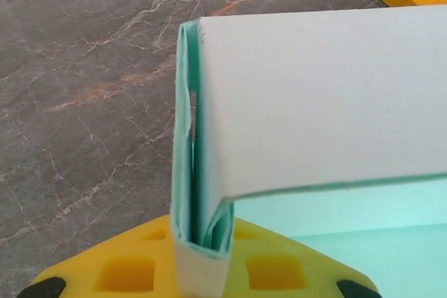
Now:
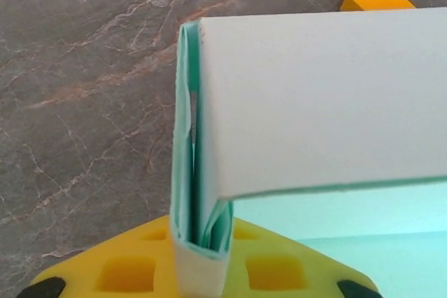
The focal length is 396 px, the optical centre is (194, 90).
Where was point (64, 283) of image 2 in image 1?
on the gripper
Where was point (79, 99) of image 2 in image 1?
[101, 101]
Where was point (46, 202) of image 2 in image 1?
[66, 211]
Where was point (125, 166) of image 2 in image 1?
[149, 172]
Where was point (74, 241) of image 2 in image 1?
hidden
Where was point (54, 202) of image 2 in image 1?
[75, 211]
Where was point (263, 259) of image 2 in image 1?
on the gripper
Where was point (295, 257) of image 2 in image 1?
on the gripper
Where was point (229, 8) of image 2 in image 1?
[260, 1]
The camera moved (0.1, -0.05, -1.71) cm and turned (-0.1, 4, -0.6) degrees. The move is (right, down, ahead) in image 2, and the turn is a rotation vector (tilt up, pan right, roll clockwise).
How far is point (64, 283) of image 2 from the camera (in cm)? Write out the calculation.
In image 1: it moves with the camera, so can't triangulate
Depth ~ 6.2 cm
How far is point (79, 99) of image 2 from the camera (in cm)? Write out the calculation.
In image 1: (101, 101)
Lens distortion: small
With the camera's turn undone = (101, 101) rotated by (0.1, -4, 0.6) degrees = (71, 99)
Parallax in x = 71 - 79 = -8 px, too small to triangulate
Depth ~ 22.2 cm
